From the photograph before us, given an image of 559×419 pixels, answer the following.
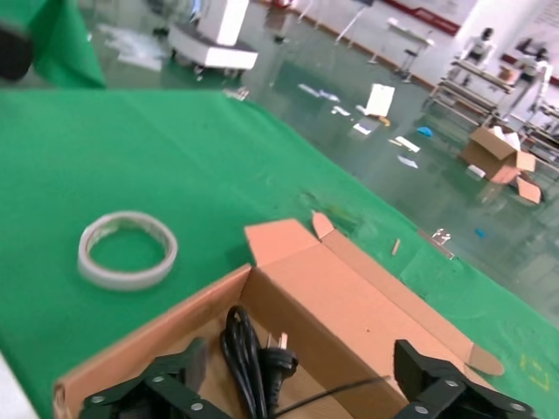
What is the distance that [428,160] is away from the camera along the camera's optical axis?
365.6cm

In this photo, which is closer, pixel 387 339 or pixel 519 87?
pixel 387 339

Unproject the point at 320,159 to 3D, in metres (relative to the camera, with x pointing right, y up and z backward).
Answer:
(0.081, 0.107, -0.701)

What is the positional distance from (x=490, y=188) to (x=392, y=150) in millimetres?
1251

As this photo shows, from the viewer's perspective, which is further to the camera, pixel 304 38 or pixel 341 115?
pixel 304 38

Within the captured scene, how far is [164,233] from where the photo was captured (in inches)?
14.54

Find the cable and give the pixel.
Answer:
(275, 363)

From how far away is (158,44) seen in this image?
3065 mm

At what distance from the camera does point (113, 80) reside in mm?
2261

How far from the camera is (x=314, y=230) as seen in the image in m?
0.502

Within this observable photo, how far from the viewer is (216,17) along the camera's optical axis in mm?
2696

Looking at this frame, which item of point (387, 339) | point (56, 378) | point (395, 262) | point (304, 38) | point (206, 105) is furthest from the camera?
point (304, 38)

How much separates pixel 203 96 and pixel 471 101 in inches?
247.44

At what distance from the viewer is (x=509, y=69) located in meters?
5.326

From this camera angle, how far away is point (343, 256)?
477 millimetres

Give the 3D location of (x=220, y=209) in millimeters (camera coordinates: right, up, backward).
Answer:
(-81, 2, -457)

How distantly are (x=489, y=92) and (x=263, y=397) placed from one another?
693.7cm

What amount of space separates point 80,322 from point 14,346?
0.145 feet
